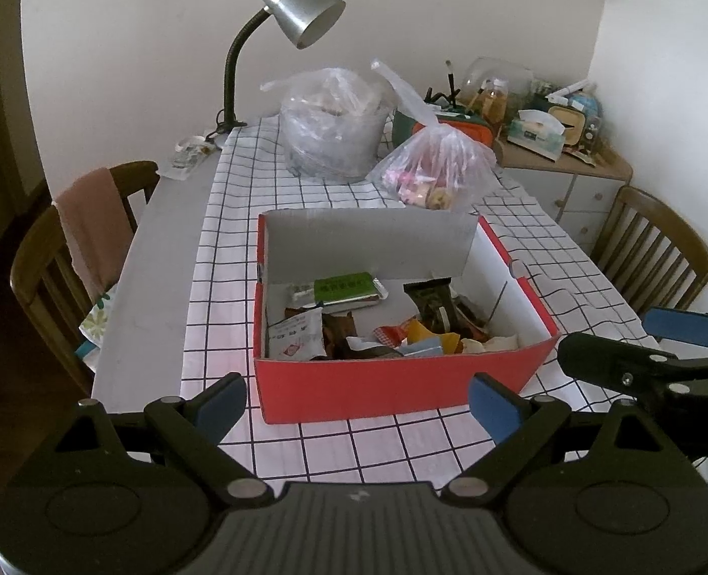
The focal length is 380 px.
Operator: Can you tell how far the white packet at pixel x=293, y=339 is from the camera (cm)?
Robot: 34.1 centimetres
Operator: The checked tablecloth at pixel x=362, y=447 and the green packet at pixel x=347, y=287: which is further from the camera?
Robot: the green packet
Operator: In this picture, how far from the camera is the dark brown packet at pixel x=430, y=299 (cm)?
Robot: 40.2 centimetres
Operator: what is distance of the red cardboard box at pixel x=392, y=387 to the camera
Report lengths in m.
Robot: 0.311 metres
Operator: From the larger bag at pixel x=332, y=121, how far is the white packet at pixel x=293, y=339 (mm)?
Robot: 450 millimetres
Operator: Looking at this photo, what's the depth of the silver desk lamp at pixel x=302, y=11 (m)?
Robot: 0.559 metres
